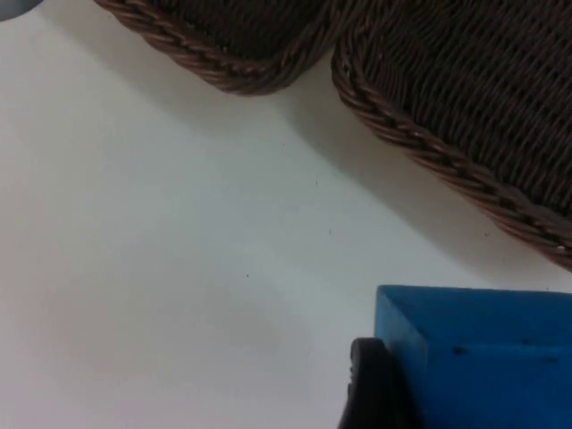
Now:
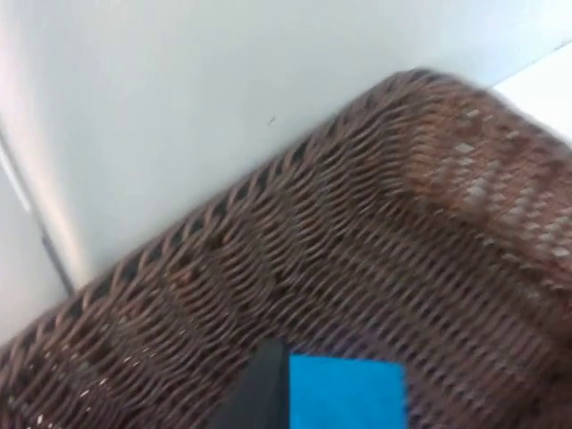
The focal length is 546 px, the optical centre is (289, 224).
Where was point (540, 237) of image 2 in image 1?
out of view
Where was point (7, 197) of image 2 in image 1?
out of view
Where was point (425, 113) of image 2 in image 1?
out of view
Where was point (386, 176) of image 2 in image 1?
out of view
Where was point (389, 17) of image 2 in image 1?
out of view
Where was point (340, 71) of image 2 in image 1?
out of view
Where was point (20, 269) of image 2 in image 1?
out of view
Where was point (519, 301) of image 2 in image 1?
out of view
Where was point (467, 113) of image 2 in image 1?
out of view
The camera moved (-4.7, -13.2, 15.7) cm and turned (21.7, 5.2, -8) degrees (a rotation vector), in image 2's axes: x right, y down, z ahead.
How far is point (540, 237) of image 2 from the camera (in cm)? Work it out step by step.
In image 1: out of view, so can't triangulate
Depth ≈ 28.6 cm
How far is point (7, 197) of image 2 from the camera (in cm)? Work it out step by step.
In image 1: out of view, so can't triangulate
Depth ≈ 19.1 cm
